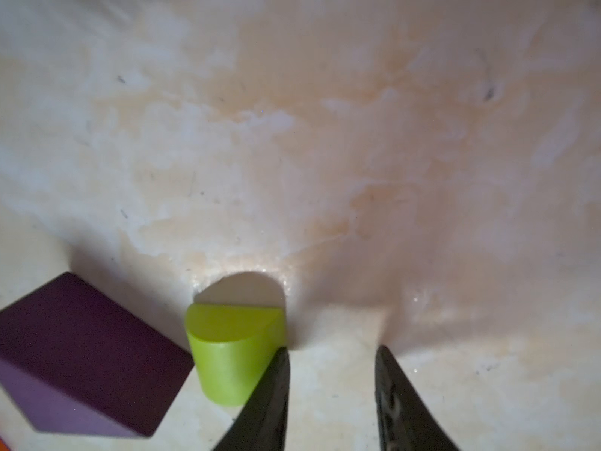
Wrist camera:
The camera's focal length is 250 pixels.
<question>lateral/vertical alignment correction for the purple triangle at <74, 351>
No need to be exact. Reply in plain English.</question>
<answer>Move the gripper 8cm left and 2cm up.</answer>
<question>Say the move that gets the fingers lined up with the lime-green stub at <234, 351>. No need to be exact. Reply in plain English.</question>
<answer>3cm left and 2cm up should do it.</answer>
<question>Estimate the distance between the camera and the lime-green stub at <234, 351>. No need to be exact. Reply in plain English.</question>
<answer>Close to 8cm.</answer>
